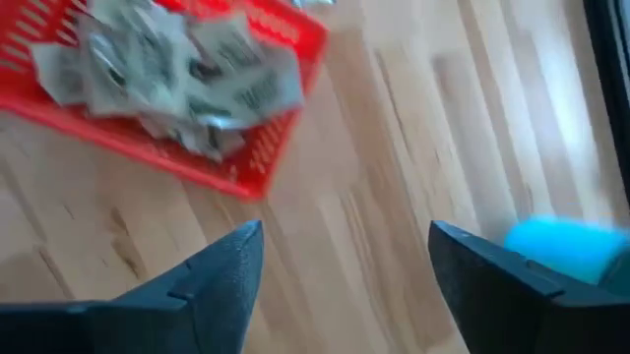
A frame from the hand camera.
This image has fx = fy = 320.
the red basket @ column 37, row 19 approach depth from the jaw tips (inches) = 3.7
side offset from the fingertips to the red basket (inches; use signs: + is right) = -6.4
Own-frame vertical TCP shift toward the red basket = up
